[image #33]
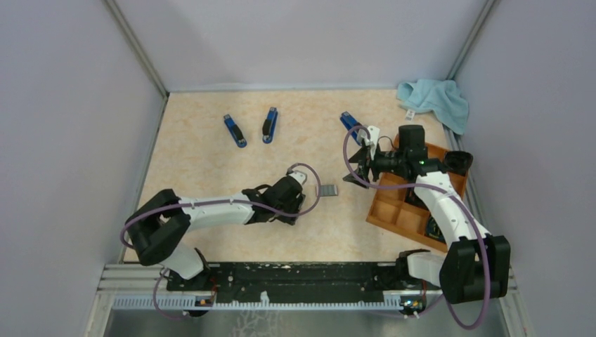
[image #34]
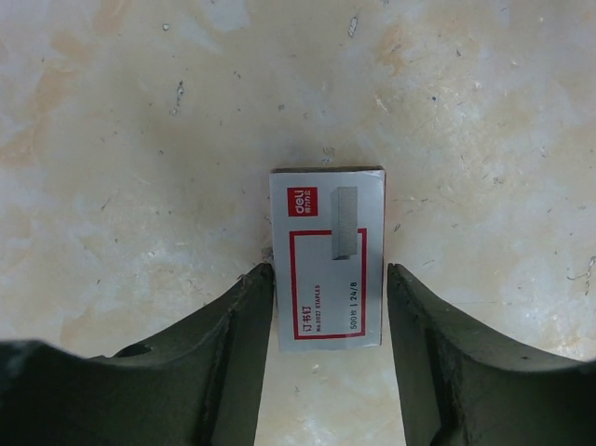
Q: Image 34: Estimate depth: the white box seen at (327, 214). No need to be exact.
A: 137 millimetres
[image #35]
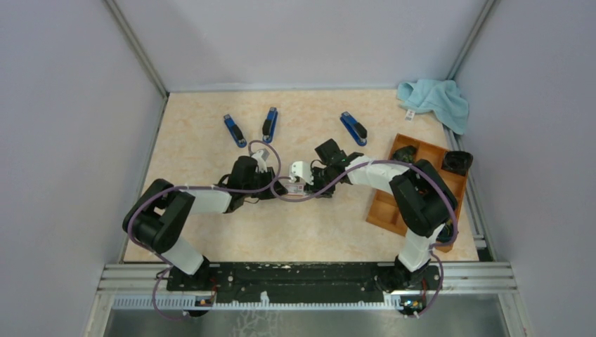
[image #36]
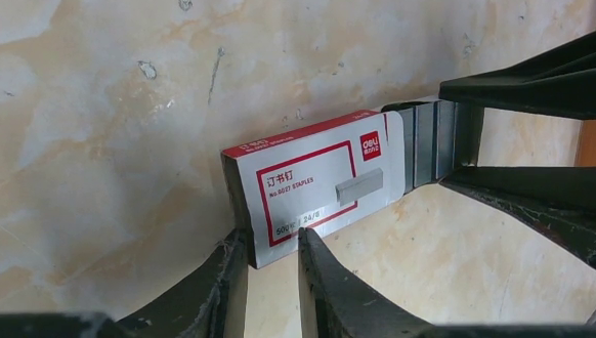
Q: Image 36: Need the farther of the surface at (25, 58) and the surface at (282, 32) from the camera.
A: the surface at (282, 32)
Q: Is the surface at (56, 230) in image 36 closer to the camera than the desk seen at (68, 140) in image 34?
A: yes
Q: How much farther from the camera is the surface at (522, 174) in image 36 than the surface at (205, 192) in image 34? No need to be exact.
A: 53 millimetres
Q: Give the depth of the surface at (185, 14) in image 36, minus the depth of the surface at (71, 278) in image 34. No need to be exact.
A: -24 millimetres
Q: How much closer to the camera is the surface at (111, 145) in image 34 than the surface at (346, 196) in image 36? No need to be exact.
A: 25 millimetres
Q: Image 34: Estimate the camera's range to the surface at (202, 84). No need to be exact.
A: 135 millimetres
